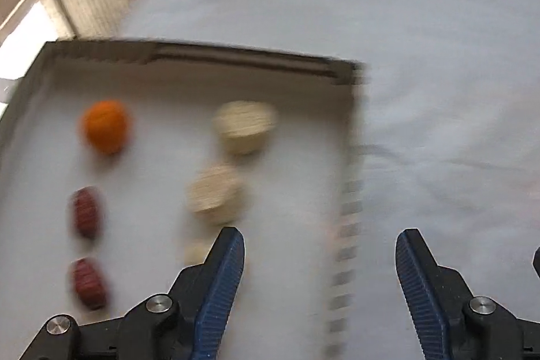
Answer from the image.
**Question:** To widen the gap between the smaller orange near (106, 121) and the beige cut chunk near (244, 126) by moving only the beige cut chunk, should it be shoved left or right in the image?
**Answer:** right

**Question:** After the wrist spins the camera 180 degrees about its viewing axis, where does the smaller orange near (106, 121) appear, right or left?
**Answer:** right

